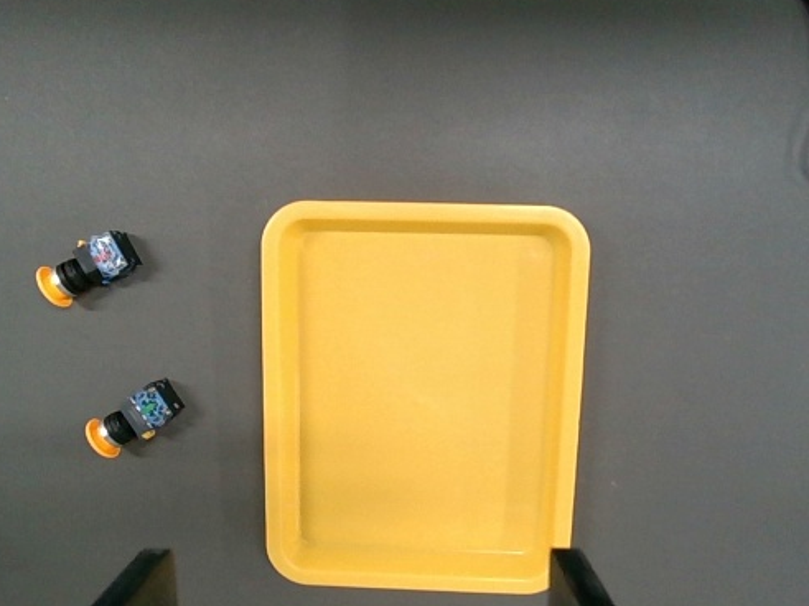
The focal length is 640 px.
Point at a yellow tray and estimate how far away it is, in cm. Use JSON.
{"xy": [422, 394], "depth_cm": 56.0}
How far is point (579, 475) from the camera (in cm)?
56.6
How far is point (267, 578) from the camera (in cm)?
59.9
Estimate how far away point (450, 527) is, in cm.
57.8
